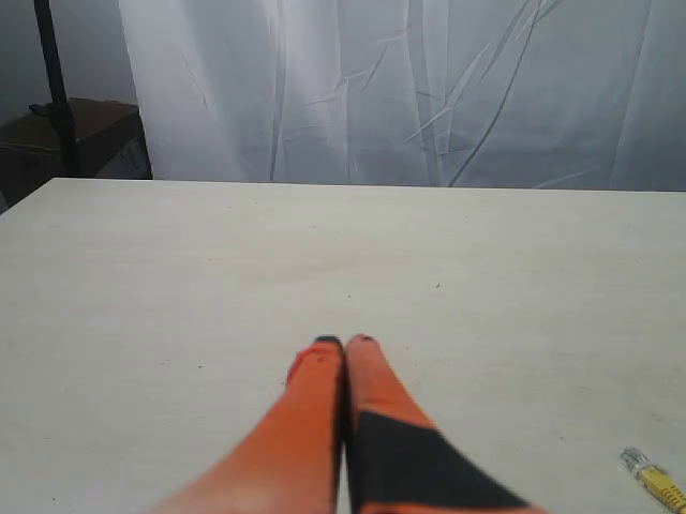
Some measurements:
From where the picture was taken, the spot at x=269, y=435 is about 76 millimeters away.
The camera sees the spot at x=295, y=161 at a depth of 814 millimeters.
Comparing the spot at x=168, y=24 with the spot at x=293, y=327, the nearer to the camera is the spot at x=293, y=327.
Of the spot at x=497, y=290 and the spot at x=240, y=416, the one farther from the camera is the spot at x=497, y=290.
